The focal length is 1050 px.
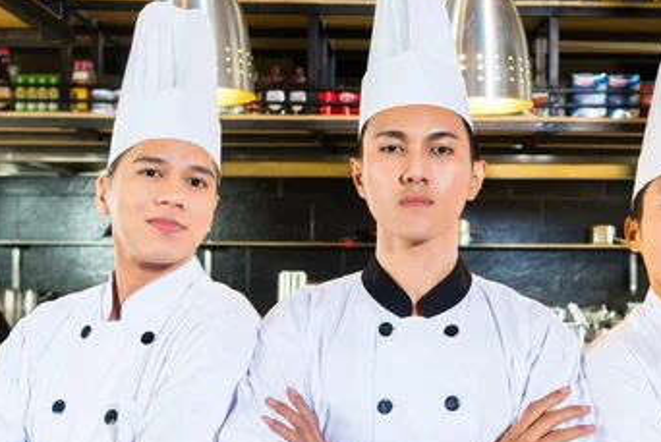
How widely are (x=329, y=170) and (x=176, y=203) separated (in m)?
4.43

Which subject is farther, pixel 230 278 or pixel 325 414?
pixel 230 278

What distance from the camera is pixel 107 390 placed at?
1.61 m

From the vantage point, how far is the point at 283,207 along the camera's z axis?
247 inches

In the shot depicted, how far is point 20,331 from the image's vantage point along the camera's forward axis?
175cm

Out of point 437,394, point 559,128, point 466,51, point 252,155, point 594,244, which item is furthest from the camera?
point 594,244

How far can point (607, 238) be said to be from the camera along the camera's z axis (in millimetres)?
5921

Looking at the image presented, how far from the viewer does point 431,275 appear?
159cm

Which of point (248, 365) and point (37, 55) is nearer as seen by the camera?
point (248, 365)

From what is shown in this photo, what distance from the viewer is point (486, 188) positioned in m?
6.15

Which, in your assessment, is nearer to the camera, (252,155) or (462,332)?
(462,332)

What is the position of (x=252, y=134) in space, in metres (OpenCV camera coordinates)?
(-0.32, -0.36, 4.48)

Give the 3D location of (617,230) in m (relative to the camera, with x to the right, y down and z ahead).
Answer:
(1.69, 0.05, 6.10)

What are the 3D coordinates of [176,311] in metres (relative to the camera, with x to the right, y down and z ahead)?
(-0.24, 0.14, 1.66)

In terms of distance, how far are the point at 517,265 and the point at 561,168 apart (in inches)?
25.6

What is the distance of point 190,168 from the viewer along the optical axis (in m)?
1.67

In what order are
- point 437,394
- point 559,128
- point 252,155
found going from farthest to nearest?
1. point 252,155
2. point 559,128
3. point 437,394

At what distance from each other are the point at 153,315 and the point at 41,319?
0.21 meters

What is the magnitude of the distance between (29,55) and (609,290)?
3577mm

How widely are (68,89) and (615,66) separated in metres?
2.97

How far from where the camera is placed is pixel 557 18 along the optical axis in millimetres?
4094

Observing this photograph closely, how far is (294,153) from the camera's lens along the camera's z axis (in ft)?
16.0

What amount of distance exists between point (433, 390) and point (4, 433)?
657mm
